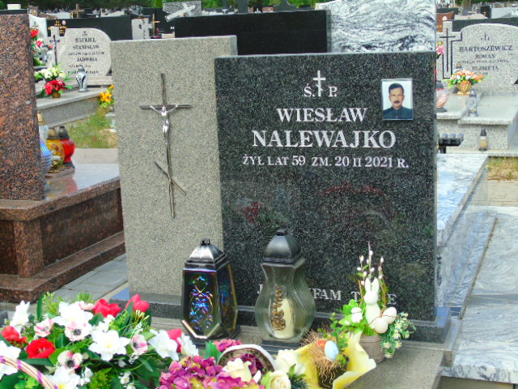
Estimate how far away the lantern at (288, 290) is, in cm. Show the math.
Opposite edges: (283, 229), (283, 349)
Actual size ≈ 34.5 cm
Size in the image = 349 - 229 = 120 px
Focal length ≈ 810 px
Depth = focal length × actual size / size in the image = 810 × 34.5 / 120 = 232.9 cm
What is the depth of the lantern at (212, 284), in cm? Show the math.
Opposite edges: (208, 239), (208, 340)
Actual size ≈ 30.0 cm
Size in the image = 340 - 239 = 101 px
Depth = focal length × actual size / size in the image = 810 × 30.0 / 101 = 240.6 cm
